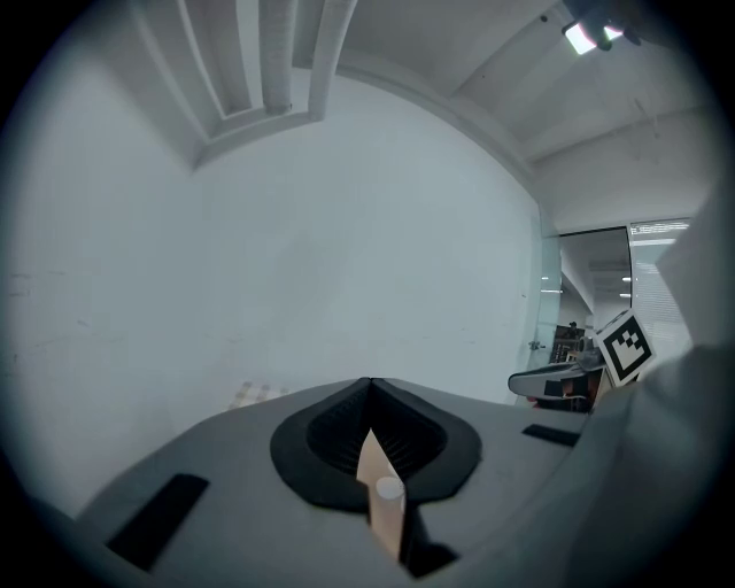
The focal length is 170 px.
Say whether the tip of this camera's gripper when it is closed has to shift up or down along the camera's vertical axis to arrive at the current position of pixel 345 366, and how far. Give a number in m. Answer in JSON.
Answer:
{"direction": "down", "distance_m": 0.263}

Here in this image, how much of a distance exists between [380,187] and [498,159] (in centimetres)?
138.2

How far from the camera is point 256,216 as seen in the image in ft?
1.934

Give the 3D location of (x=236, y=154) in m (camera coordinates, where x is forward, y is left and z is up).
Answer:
(0.529, 0.594, 0.626)

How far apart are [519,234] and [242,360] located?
2054mm

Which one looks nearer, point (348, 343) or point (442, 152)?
point (348, 343)

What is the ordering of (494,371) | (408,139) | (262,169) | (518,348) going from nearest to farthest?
(262,169) < (408,139) < (494,371) < (518,348)

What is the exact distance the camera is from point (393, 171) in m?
0.768

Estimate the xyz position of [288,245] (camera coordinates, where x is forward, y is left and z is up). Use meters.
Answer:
(0.638, 0.320, 0.197)

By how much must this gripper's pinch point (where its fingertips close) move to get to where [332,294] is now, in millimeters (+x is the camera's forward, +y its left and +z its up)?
(591, 160, 54)

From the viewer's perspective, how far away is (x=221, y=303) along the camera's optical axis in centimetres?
55.9

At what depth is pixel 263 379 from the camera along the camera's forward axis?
1.990ft

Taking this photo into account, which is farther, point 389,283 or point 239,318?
point 389,283

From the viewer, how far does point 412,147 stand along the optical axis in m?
0.802

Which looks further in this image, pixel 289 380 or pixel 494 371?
pixel 494 371

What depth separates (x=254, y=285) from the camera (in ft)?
1.973

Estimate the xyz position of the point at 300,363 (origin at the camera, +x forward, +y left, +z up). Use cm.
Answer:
(65.9, 28.5, -28.4)

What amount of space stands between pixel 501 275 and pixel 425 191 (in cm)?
80.8

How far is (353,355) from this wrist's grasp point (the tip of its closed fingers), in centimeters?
66.2

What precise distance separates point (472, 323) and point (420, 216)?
708 millimetres

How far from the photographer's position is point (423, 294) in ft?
2.772

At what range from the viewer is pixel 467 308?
37.75 inches

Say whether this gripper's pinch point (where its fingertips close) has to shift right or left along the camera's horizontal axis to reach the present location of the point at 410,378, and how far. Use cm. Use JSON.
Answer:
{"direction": "right", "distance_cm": 20.4}

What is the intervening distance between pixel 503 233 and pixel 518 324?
0.766 metres

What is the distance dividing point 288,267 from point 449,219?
87.2cm

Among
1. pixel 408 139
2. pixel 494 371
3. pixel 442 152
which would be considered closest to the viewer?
pixel 408 139

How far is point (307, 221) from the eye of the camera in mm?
656
